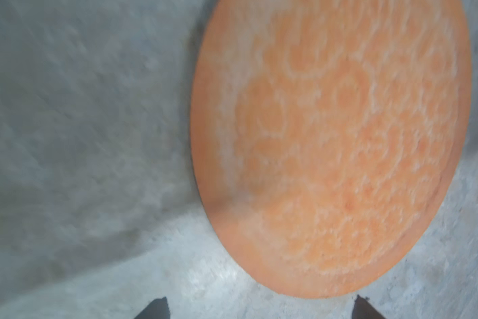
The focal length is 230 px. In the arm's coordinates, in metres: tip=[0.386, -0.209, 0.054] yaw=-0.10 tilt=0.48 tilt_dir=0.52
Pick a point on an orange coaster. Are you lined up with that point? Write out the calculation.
Orange coaster: at (332, 95)
Going straight down, the gripper lands at: (237, 251)
Gap right in the image ≈ 0.059 m
Gap up in the image ≈ 0.083 m
Image right, in the arm's axes = (cos(yaw), sin(yaw)) = (cos(-0.10), sin(-0.10)) = (0.995, -0.100)
Image up, in the arm's axes = (-sin(yaw), cos(yaw)) = (0.100, 0.995)
Move = gap right × image right + gap up × image up = 0.059 × (0.995, -0.100) + 0.083 × (0.100, 0.995) = (0.067, 0.077) m
New position = tip + move = (0.386, -0.209) + (0.067, 0.077) = (0.453, -0.132) m
Length of the move = √(0.067² + 0.077²) = 0.102 m
Lined up (within 0.02 m)? 0.102 ≥ 0.02, so no
